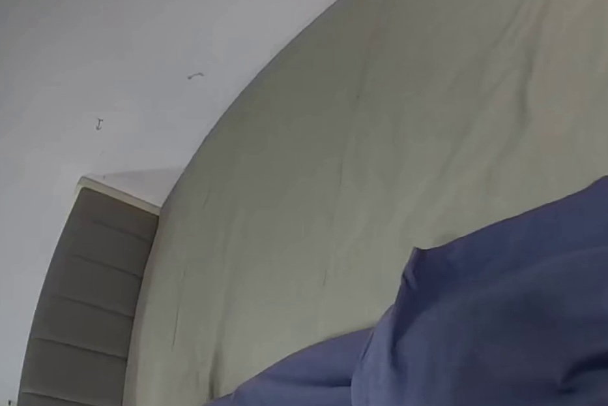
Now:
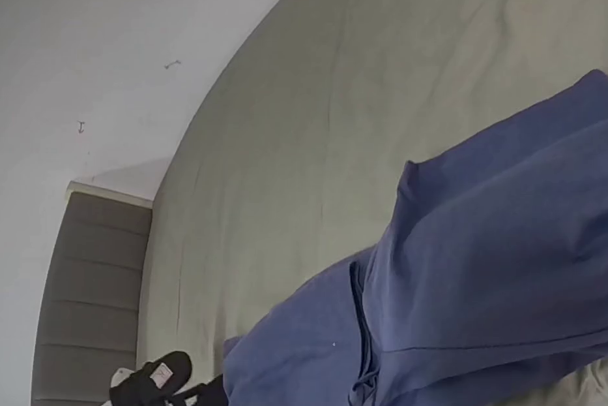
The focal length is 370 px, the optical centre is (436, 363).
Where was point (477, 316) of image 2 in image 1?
out of view
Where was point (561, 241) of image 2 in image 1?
[548, 372]
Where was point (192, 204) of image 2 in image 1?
[199, 225]
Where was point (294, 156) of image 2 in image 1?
[303, 207]
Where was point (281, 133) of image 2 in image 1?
[294, 177]
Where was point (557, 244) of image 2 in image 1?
[544, 373]
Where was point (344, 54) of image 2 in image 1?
[363, 105]
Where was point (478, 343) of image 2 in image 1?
out of view
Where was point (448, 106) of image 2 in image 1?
[459, 190]
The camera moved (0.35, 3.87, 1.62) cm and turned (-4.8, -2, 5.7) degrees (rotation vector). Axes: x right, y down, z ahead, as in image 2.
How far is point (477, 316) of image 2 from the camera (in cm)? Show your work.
Same point in image 1: out of view, so can't triangulate
Estimated depth ≈ 18.3 cm
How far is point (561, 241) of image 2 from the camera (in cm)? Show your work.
Same point in image 1: (548, 372)
Lens distortion: too large to triangulate
Estimated depth ≈ 15.5 cm
